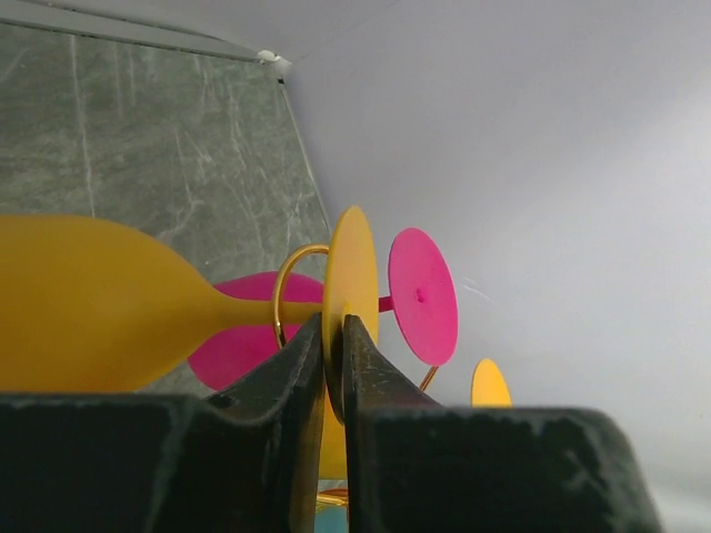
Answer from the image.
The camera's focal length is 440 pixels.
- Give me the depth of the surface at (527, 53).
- about 589 mm
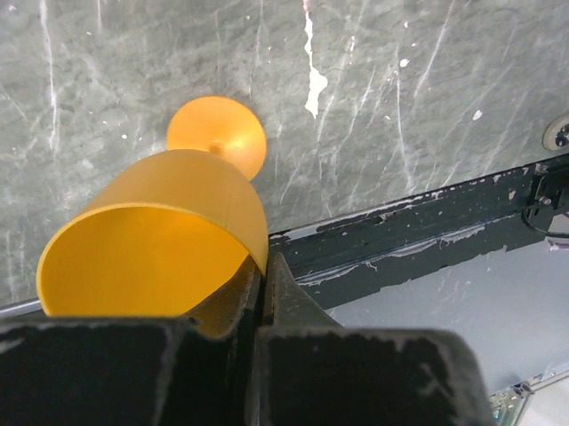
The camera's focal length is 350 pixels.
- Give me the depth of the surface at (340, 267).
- about 378 mm
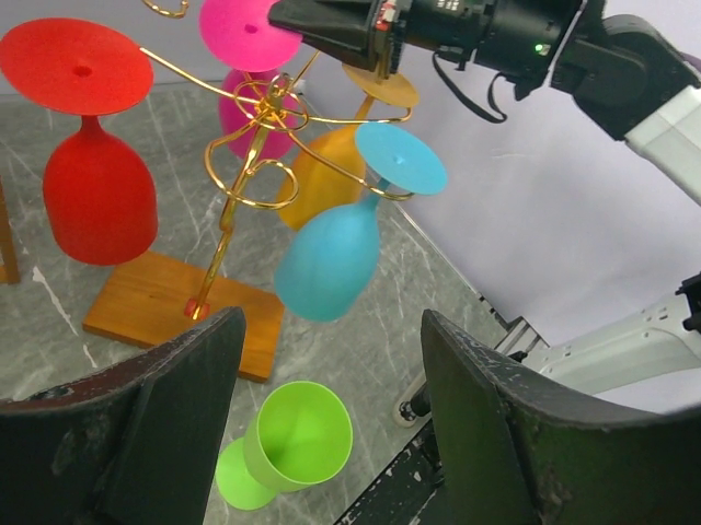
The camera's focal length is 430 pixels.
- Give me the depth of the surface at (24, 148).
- about 565 mm
